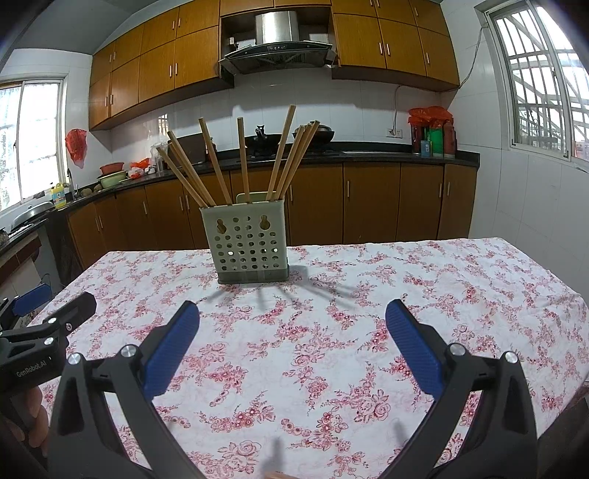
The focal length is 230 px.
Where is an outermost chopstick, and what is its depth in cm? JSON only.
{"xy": [187, 185], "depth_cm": 30.7}
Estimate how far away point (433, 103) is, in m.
1.618
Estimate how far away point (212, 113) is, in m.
1.782
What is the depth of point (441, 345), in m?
0.067
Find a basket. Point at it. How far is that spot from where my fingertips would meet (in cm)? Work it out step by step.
Where the fingertips would meet: at (294, 302), depth ≈ 12.9 cm
Basket: at (246, 235), depth ≈ 35.2 cm
Ahead = object depth - fingertip depth = 35.2 - 12.9 = 22.3 cm
Right of the fingertips ≈ -7.5 cm
Down from the fingertips ≈ -4.5 cm
Distance = √(ahead² + right² + down²) = √(22.3² + (-7.5)² + (-4.5)²) = 24.0 cm
